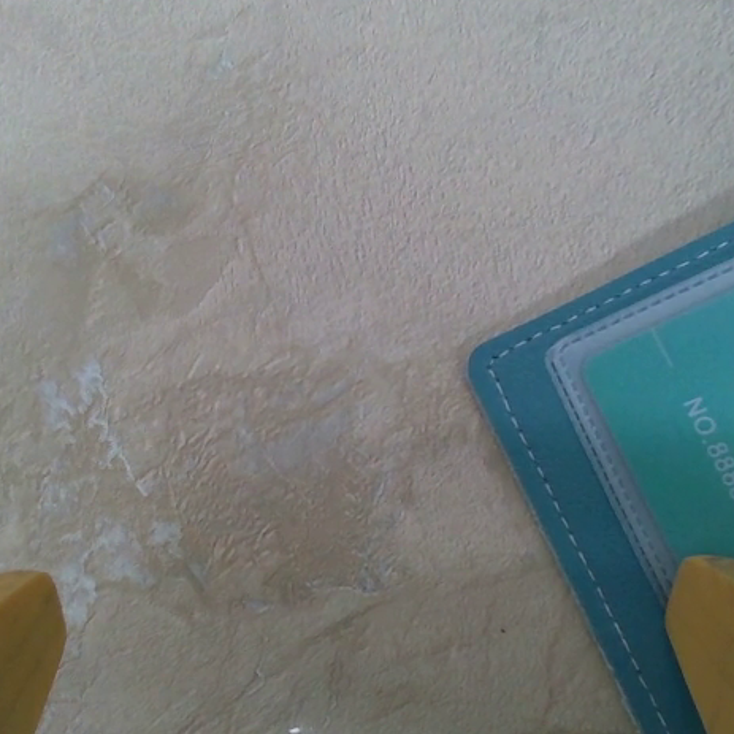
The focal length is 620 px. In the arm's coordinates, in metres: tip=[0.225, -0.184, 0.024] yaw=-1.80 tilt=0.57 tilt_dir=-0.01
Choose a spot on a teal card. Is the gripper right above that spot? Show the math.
Teal card: pixel (733, 401)
Going straight down, the gripper lands at: (369, 573)
Error right in the image: about 0.056 m
Error up in the image: about 0.029 m
Image right, in the arm's axes = (cos(yaw), sin(yaw)) = (cos(-1.80), sin(-1.80)) = (-0.227, -0.974)
Image up, in the arm's axes = (-sin(yaw), cos(yaw)) = (0.974, -0.227)
Move = error right * image right + error up * image up = 0.056 * (-0.227, -0.974) + 0.029 * (0.974, -0.227) = (0.016, -0.061) m
Goal = tip + move = (0.225, -0.184) + (0.016, -0.061) = (0.241, -0.245) m
Distance to move = sqrt(0.016^2 + (-0.061)^2) = 0.063 m
Lined up (within 0.02 m)? 0.063 >= 0.02, so no
